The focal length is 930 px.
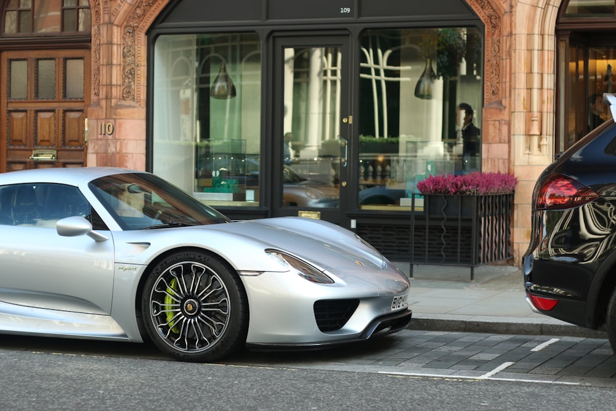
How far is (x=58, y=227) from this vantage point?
623 centimetres

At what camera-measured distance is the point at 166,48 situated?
13.1m

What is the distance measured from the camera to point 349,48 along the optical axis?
40.0 ft

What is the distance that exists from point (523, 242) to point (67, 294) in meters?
6.45

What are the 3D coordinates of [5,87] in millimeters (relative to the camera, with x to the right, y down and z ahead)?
(-4574, -1778, 14039)

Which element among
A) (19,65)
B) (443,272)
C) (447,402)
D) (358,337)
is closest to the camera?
(447,402)

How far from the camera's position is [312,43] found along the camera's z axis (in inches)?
486

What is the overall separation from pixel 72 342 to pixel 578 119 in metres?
7.37

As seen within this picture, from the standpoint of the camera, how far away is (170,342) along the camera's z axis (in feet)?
19.9

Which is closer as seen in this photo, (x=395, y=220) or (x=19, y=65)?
(x=395, y=220)

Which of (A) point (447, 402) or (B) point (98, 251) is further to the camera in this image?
(B) point (98, 251)

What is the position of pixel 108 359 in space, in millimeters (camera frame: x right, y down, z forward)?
(-1324, 1023, 6176)

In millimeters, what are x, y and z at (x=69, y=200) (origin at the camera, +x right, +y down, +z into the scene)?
(-1706, -35, 6660)

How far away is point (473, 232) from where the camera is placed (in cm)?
987

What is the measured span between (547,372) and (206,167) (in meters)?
8.06

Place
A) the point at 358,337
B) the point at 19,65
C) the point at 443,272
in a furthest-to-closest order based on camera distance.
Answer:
the point at 19,65 > the point at 443,272 > the point at 358,337

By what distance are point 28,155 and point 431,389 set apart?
10.1 metres

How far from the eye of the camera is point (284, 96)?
1265 cm

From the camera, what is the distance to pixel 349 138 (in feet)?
40.1

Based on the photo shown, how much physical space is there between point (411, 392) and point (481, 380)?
0.58m

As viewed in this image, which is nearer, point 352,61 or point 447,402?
point 447,402

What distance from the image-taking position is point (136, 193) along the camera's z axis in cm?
691

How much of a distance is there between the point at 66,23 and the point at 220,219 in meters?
7.56
